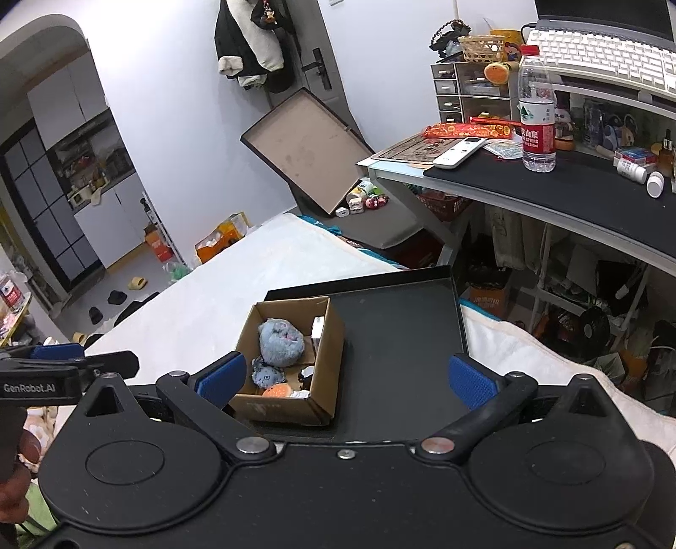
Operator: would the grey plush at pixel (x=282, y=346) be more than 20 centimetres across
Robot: Nope
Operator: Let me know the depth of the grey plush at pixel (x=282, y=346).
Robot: It's 51.4 centimetres away.
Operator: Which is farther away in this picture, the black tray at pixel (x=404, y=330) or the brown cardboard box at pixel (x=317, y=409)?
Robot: Probably the black tray.
